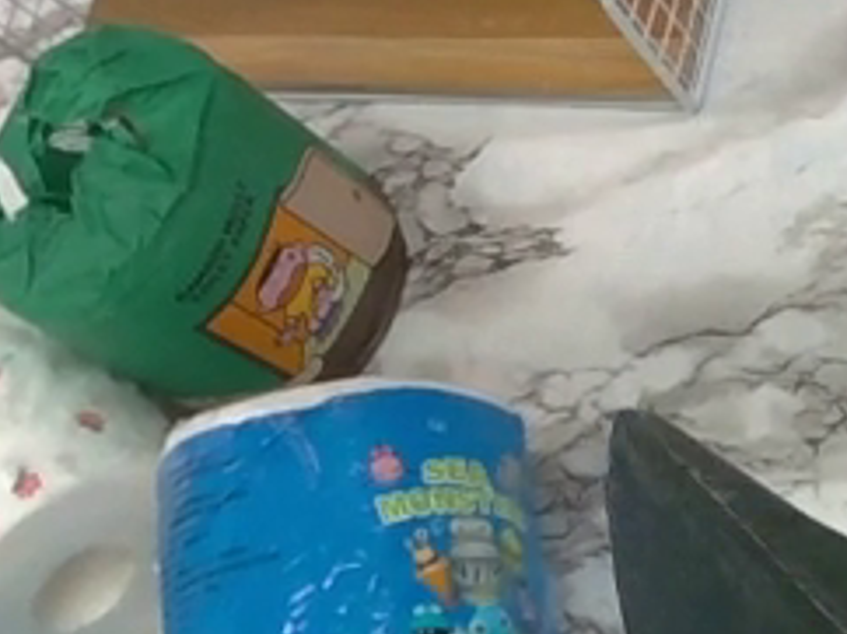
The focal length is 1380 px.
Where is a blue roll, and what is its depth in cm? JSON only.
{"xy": [358, 621], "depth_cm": 35.1}
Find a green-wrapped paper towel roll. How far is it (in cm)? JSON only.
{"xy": [159, 218], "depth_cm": 40.6}
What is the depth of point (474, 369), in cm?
47.6
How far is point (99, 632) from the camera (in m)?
0.489
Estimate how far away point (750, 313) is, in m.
0.430
